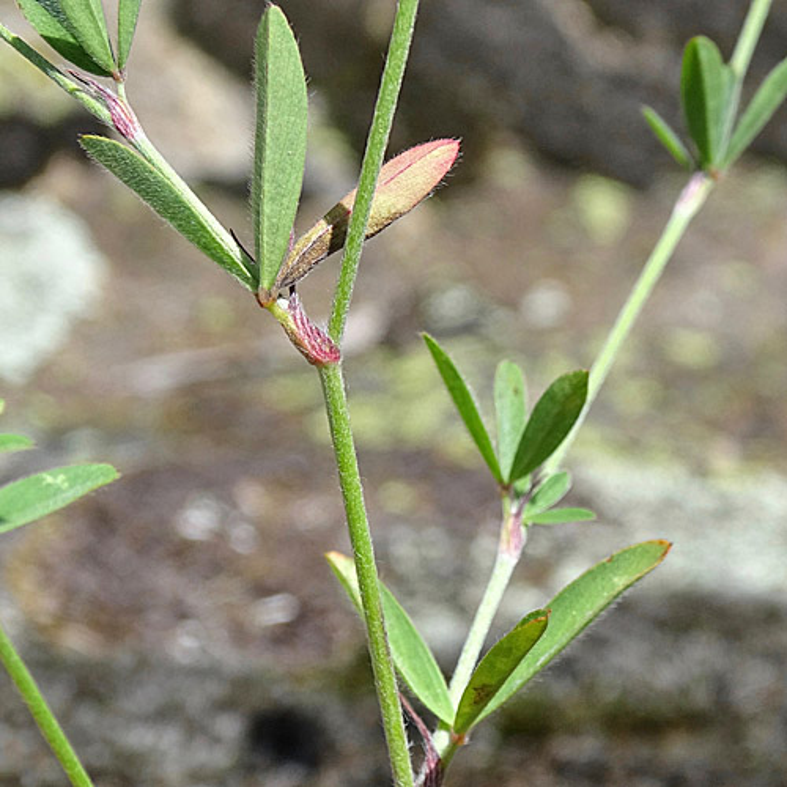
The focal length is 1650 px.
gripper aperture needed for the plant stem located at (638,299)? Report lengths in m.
0.001 meters.
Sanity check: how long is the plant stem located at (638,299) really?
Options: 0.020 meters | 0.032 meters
0.020 meters
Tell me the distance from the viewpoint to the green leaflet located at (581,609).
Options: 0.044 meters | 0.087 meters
0.087 meters
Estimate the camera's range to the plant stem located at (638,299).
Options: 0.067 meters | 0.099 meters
0.099 meters
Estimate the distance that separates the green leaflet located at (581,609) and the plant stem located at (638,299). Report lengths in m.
0.021 meters.
